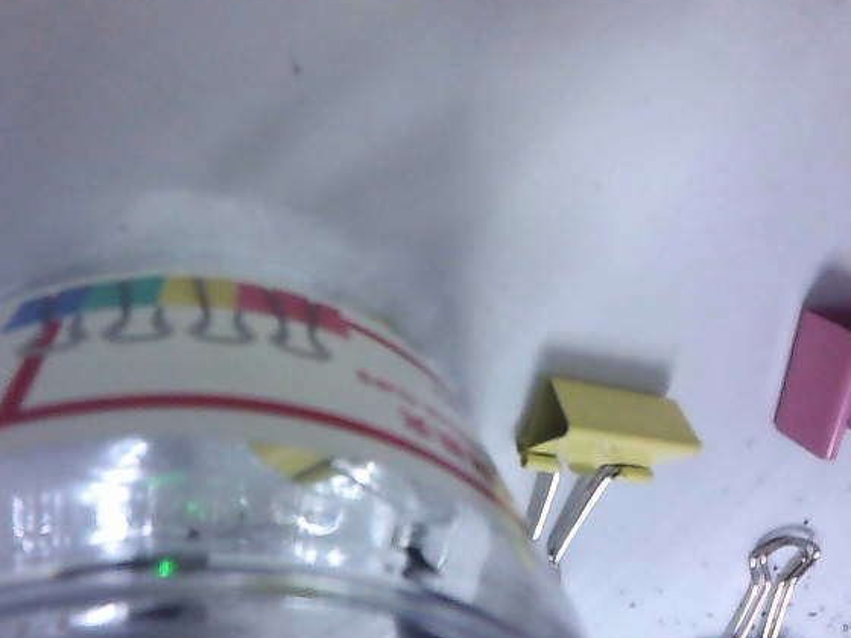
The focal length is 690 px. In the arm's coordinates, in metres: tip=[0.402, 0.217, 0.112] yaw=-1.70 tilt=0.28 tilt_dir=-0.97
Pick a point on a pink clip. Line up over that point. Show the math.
Pink clip: at (815, 400)
Where the gripper would land: (293, 459)
Error right in the image ~ 0.094 m
Error up in the image ~ 0.007 m
Image right, in the arm's axes = (cos(yaw), sin(yaw)) = (cos(-1.70), sin(-1.70)) = (-0.129, -0.992)
Image up, in the arm's axes = (-sin(yaw), cos(yaw)) = (0.992, -0.129)
Move = error right * image right + error up * image up = 0.094 * (-0.129, -0.992) + 0.007 * (0.992, -0.129) = (-0.005, -0.094) m
Goal = tip + move = (0.402, 0.217) + (-0.005, -0.094) = (0.397, 0.123) m
Length of the move = sqrt((-0.005)**2 + (-0.094)**2) = 0.094 m
Lined up already (within 0.02 m)? 0.094 >= 0.02, so no
